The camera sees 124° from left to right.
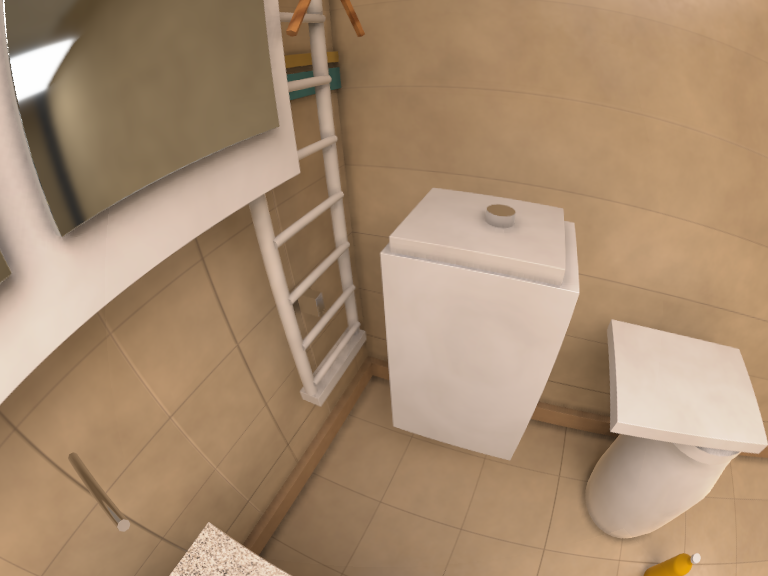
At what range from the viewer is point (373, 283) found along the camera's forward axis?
161.7cm

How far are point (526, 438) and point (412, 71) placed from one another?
1.689 meters

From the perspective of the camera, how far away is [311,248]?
4.075 feet

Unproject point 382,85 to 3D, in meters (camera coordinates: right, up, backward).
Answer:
(-0.005, 0.686, -1.070)

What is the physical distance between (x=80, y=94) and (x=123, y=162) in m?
0.116

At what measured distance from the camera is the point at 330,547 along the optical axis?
1.214 meters

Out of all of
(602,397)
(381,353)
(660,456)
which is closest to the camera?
(660,456)

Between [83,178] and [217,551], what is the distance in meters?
0.693

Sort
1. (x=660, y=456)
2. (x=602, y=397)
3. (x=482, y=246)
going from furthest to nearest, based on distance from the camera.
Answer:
1. (x=602, y=397)
2. (x=660, y=456)
3. (x=482, y=246)

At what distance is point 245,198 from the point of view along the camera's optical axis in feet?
2.103

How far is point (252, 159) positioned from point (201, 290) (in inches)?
14.82

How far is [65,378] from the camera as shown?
48.6 centimetres

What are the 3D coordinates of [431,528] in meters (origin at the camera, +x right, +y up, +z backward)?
(0.203, -1.027, -1.269)

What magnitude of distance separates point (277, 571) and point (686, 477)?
1.216 m

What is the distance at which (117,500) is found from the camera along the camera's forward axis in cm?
59.5

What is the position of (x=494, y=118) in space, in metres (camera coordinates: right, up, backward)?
(0.346, 0.531, -0.991)

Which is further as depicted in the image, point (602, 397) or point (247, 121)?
point (602, 397)

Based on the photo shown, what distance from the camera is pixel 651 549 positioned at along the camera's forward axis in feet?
3.159

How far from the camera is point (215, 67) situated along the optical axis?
0.451 m

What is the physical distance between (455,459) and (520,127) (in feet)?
4.707

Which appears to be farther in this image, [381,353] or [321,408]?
[381,353]

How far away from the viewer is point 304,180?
3.655 ft

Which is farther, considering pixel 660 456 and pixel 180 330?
pixel 660 456
